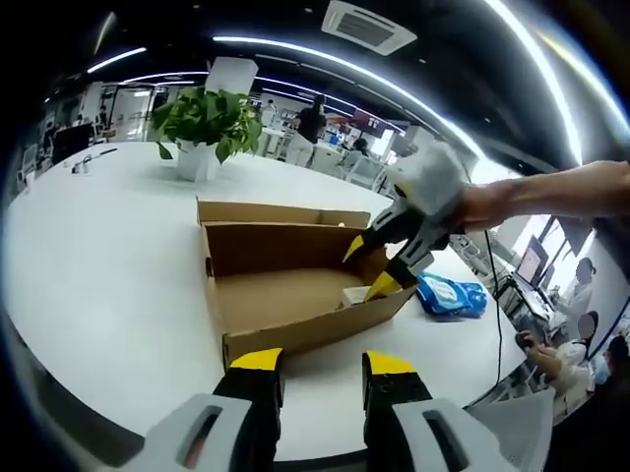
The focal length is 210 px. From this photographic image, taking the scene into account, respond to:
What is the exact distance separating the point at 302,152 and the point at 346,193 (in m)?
1.981

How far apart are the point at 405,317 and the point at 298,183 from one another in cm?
64.7

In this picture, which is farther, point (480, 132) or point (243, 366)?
point (480, 132)

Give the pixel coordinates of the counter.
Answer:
(108, 285)

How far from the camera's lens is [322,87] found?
13.689 ft

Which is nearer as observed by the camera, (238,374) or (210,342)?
(238,374)

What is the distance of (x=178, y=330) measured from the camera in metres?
0.190

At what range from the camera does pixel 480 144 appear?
315.5 centimetres

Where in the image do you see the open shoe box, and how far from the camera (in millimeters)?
[295, 295], 311 millimeters

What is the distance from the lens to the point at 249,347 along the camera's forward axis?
160 mm

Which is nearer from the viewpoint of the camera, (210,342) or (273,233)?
(210,342)

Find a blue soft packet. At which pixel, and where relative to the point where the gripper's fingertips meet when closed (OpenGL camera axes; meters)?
(451, 295), offset (0.302, -0.043, -0.293)

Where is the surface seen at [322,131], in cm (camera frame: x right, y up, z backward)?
(-2.6, 167.8, -243.4)

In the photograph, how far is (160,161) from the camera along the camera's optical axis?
549mm

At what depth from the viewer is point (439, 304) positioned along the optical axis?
0.377m

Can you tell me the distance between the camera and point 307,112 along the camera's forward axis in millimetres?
2155

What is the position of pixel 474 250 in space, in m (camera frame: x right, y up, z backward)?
(2.109, 0.079, -2.354)

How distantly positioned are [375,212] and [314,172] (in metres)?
0.433

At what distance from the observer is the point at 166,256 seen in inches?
10.45

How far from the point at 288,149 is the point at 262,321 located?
9.040 ft
